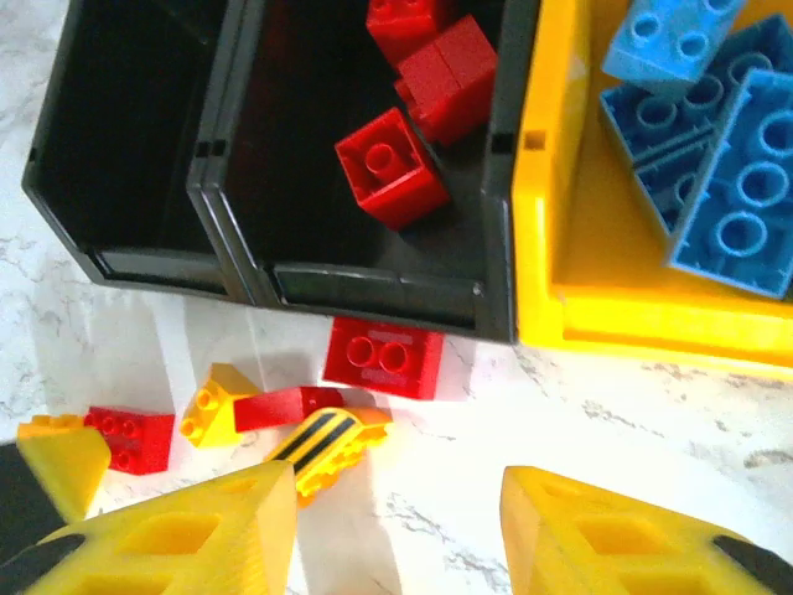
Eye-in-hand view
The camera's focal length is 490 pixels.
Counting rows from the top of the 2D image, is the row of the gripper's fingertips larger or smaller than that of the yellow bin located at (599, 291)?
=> Larger
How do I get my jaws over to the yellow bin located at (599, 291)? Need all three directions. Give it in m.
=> 0.065 meters right, 0.008 meters up and 0.077 meters forward
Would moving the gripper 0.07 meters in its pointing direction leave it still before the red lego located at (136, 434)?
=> Yep
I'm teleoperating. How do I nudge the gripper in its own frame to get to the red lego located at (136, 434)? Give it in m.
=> 0.141 meters left, 0.101 meters down and 0.134 meters forward
